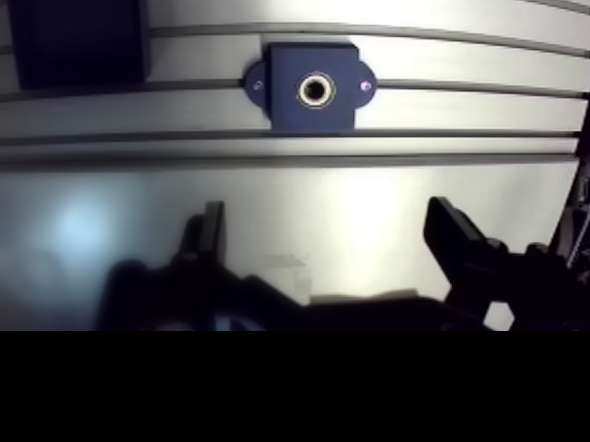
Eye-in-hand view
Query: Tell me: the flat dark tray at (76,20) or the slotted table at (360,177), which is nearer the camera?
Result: the flat dark tray
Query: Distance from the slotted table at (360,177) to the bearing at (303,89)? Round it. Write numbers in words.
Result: eleven centimetres
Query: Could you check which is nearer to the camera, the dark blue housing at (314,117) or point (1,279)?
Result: the dark blue housing at (314,117)
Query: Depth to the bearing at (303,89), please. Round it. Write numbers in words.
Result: thirty-five centimetres
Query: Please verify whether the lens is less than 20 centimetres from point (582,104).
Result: no
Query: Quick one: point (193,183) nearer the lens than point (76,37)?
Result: no
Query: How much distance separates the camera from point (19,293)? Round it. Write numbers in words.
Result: forty-five centimetres
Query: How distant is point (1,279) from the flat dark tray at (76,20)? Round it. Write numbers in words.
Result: thirty-six centimetres
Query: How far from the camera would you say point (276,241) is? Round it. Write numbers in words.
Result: forty-four centimetres
